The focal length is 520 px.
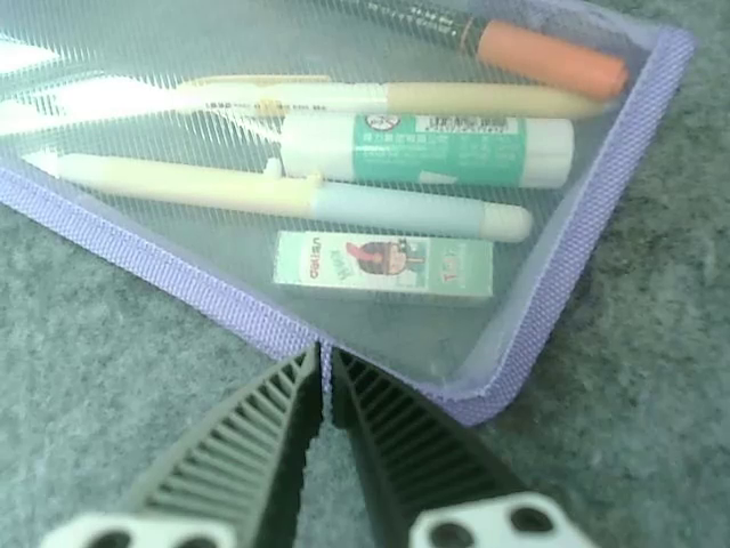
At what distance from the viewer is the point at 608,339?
15.8 cm

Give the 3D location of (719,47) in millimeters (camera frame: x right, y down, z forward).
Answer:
(124, -75, 175)

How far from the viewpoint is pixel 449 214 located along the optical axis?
6.38 inches

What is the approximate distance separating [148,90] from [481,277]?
0.135m

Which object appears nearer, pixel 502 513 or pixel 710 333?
pixel 502 513

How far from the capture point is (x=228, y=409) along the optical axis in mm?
103

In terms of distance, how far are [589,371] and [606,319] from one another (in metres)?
0.017

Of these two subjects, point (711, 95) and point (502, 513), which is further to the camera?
point (711, 95)

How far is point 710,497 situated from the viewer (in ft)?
0.489

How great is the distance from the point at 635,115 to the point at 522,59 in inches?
1.61

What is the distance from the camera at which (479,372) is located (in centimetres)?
15.2

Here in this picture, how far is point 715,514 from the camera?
5.84 inches

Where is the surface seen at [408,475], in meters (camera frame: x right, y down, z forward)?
(0.009, 0.034, 0.086)

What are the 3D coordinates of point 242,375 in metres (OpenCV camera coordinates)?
(-0.037, 0.035, 0.171)

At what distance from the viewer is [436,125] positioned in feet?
0.558

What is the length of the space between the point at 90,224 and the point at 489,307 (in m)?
0.132

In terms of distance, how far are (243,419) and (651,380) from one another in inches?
4.82

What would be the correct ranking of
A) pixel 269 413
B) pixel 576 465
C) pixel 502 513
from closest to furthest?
pixel 502 513
pixel 269 413
pixel 576 465

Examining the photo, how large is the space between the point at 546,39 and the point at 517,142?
0.037 m

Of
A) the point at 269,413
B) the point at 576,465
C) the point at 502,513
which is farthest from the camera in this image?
the point at 576,465

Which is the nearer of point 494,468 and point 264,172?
point 494,468

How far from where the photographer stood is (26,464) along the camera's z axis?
0.173m

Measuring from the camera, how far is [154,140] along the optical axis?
18.3cm
